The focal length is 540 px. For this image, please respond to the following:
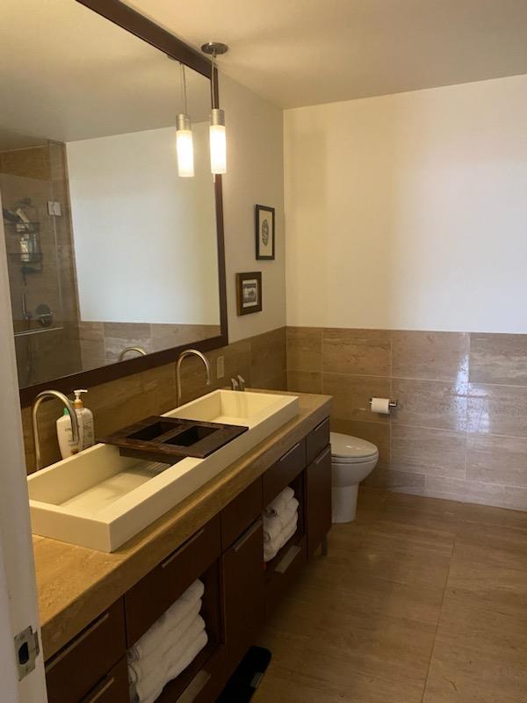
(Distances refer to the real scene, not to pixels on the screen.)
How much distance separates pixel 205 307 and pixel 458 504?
1.97 meters

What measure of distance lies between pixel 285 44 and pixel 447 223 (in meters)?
1.36

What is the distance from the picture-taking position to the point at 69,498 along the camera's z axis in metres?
1.72

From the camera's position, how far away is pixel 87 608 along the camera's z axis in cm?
117

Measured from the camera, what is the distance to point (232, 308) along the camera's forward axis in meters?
2.90

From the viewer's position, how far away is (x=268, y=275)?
331 cm

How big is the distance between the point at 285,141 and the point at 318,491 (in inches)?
85.3

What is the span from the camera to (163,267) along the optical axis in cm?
246

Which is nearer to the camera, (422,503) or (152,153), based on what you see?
(152,153)

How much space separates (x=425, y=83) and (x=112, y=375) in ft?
7.59

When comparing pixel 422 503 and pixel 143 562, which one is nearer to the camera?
pixel 143 562

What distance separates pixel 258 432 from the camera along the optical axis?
2.04m

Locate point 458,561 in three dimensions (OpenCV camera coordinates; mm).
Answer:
(985, 1060, 2732)

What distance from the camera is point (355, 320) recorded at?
342 cm

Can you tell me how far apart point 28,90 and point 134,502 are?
136cm

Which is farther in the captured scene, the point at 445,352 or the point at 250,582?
the point at 445,352

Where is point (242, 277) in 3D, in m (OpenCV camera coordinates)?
(-0.11, -0.40, 2.95)

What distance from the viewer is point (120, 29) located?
80.0 inches

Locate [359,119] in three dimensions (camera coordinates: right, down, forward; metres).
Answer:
(0.57, -1.38, 3.22)

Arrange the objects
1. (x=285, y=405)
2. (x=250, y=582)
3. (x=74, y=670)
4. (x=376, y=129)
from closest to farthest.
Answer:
(x=74, y=670), (x=250, y=582), (x=285, y=405), (x=376, y=129)

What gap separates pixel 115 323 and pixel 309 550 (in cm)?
135

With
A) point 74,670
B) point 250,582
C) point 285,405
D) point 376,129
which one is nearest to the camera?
point 74,670

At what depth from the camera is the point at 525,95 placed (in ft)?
9.37
